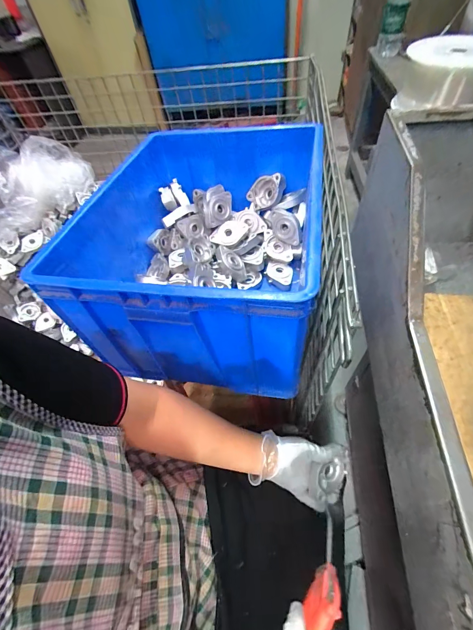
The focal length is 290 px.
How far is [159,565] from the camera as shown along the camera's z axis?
34.2cm

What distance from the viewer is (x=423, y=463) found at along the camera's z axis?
28.6 cm

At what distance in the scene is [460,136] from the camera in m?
0.460

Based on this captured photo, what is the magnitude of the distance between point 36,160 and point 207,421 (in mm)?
1260

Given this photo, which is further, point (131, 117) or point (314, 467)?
point (131, 117)

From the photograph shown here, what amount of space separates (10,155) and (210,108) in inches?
30.31

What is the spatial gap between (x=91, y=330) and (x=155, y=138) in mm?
497

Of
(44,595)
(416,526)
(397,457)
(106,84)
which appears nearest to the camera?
(44,595)

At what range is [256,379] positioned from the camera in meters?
0.535

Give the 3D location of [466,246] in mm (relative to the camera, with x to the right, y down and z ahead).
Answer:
(480, -144, 605)

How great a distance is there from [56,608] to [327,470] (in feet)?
1.464

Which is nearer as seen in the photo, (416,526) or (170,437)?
(416,526)

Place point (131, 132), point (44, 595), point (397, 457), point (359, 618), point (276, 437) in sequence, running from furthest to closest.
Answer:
1. point (131, 132)
2. point (359, 618)
3. point (276, 437)
4. point (397, 457)
5. point (44, 595)

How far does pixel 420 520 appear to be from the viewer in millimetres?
294

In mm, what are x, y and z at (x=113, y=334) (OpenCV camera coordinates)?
(-210, 34, 496)

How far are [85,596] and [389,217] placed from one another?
505 millimetres

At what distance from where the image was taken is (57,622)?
0.583 ft

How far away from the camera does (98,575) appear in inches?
8.26

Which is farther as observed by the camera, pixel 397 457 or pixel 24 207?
pixel 24 207

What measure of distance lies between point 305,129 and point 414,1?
1.502m

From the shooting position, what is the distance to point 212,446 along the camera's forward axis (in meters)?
0.411

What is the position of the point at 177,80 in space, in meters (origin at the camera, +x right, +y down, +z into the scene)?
(-0.190, -0.760, 0.939)

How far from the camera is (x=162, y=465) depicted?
0.465m
